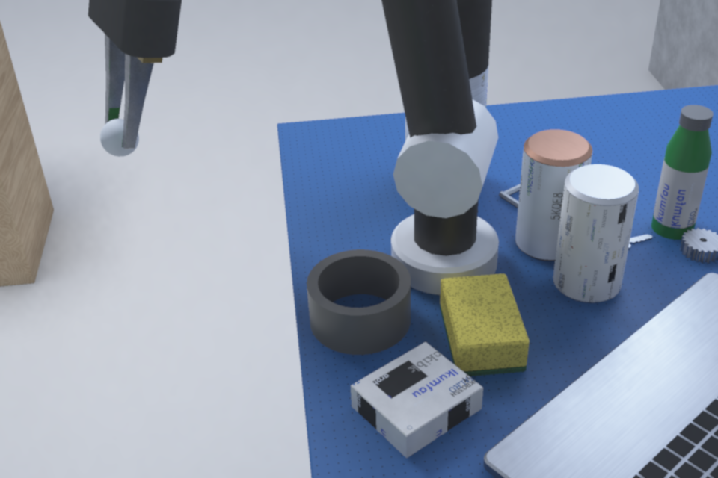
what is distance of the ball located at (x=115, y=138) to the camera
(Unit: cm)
Estimated at 93.6cm.
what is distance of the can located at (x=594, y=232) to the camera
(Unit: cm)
Estimated at 82.3cm.
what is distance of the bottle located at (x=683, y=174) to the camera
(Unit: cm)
Estimated at 90.7cm.
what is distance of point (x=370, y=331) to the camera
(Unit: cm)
Estimated at 81.4cm.
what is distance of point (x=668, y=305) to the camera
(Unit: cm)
Estimated at 85.3cm.
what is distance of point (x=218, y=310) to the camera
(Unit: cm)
Estimated at 218.8cm.
